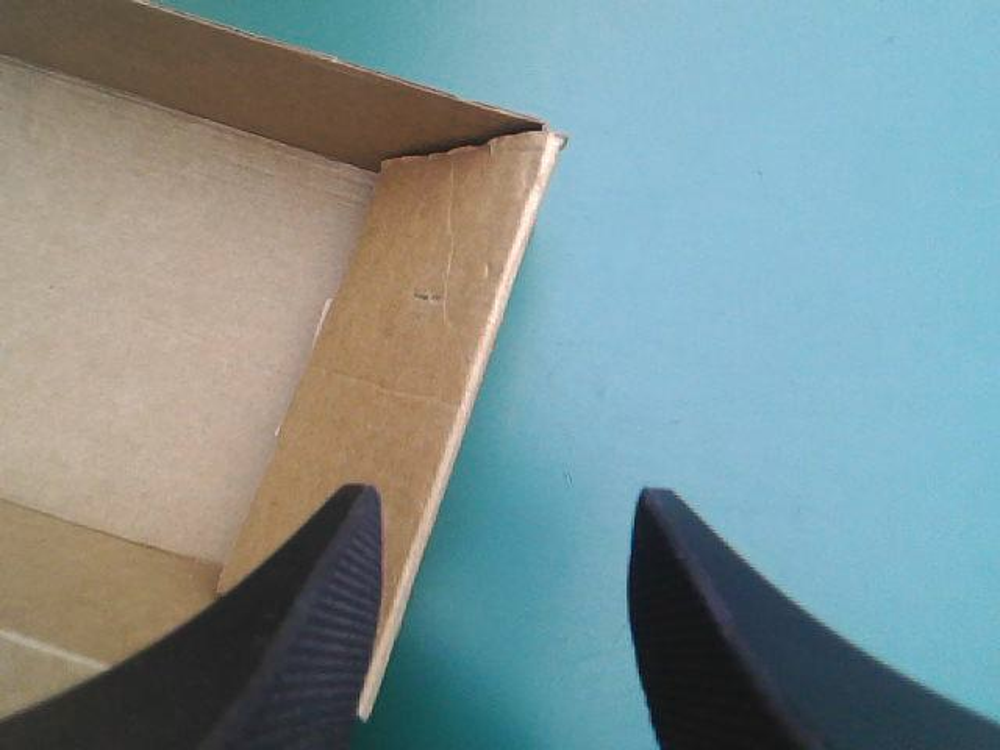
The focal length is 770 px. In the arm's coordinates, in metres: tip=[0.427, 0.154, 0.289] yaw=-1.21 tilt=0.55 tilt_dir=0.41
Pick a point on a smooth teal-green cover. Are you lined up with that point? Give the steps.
Smooth teal-green cover: at (752, 327)
Where the gripper would land: (511, 508)
Offset right in the picture ≈ 0.101 m
Offset up in the picture ≈ 0.078 m
Picture right, in the arm's axes = (cos(yaw), sin(yaw)) = (cos(-1.21), sin(-1.21)) = (0.353, -0.936)
Picture up, in the arm's axes = (-sin(yaw), cos(yaw)) = (0.936, 0.353)
Move = offset right × picture right + offset up × picture up = 0.101 × (0.353, -0.936) + 0.078 × (0.936, 0.353) = (0.109, -0.067) m
Target = tip + move = (0.427, 0.154) + (0.109, -0.067) = (0.536, 0.087) m
Length of the move = √(0.109² + (-0.067)²) = 0.128 m
Lined up (within 0.02 m)? 0.128 ≥ 0.02, so no
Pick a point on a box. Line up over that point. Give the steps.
Box: at (266, 238)
Where the gripper would land: (511, 508)
Offset right in the picture ≈ -0.104 m
Offset up in the picture ≈ 0.109 m
Picture right, in the arm's axes = (cos(yaw), sin(yaw)) = (cos(-1.21), sin(-1.21)) = (0.353, -0.936)
Picture up, in the arm's axes = (-sin(yaw), cos(yaw)) = (0.936, 0.353)
Move = offset right × picture right + offset up × picture up = -0.104 × (0.353, -0.936) + 0.109 × (0.936, 0.353) = (0.065, 0.136) m
Target = tip + move = (0.427, 0.154) + (0.065, 0.136) = (0.492, 0.290) m
Length of the move = √(0.065² + 0.136²) = 0.151 m
Lined up already (within 0.02 m)? 0.151 ≥ 0.02, so no
